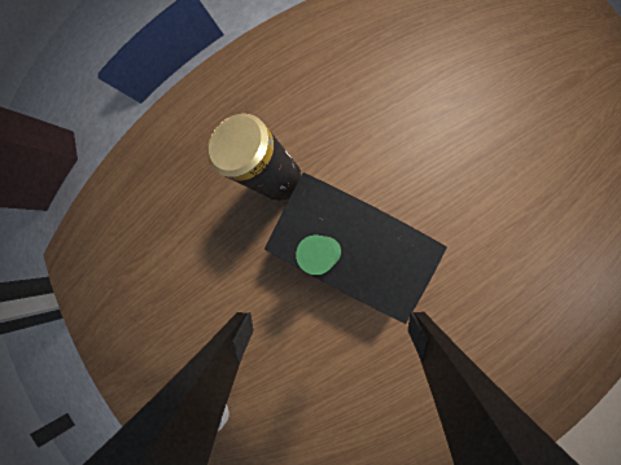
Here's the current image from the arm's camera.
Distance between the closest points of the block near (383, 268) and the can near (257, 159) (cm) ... 1.2
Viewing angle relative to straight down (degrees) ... 10
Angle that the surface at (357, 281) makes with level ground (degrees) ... 0
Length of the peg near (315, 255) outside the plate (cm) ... 6.5
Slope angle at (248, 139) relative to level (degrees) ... 0
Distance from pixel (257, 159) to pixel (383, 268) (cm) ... 14.6
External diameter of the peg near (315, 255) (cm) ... 2.8
